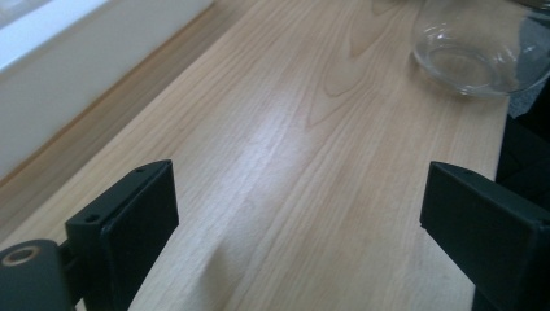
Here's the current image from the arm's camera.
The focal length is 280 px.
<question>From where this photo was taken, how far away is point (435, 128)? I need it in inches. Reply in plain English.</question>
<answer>In camera coordinates, point (435, 128) has a depth of 6.5 inches.</answer>
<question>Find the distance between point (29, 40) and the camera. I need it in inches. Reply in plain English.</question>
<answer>The distance between the camera and point (29, 40) comes out to 4.8 inches.</answer>
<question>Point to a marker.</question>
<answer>I don't see any marker in this image.</answer>
